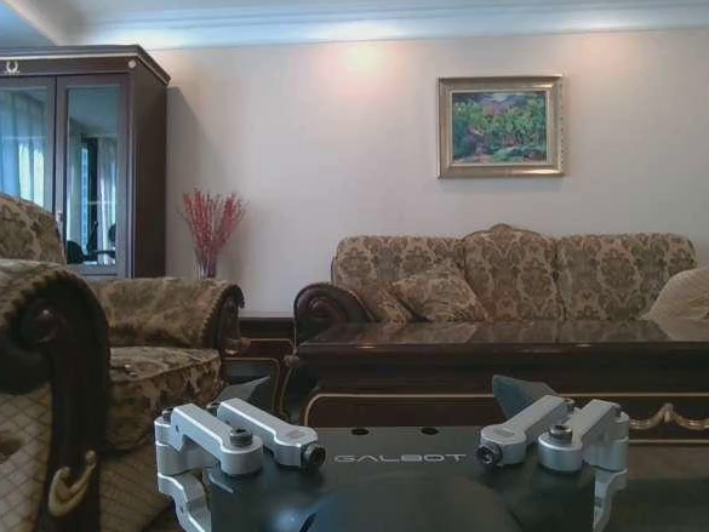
Which one is deeper in the image, the surface at x=44, y=375 or the surface at x=576, y=133? Answer: The surface at x=576, y=133.
Please determine whether the surface at x=576, y=179 is closer to the camera than the surface at x=79, y=456. Write 1 for yes and 0 for no. Answer: 0
Estimate depth: the surface at x=376, y=86. Answer: About 297 cm.
What depth would a depth sensor at the camera report for the surface at x=200, y=80? Answer: About 303 cm.
Depth of the surface at x=66, y=177 from the viewer? Answer: About 264 cm.
Find the distance between the surface at x=79, y=456 and the surface at x=576, y=179. Answer: About 285 cm.
